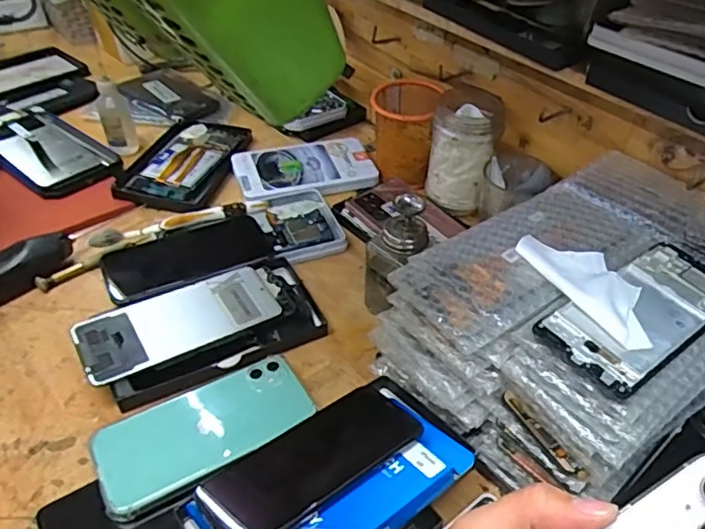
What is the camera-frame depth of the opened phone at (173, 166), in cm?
69.6
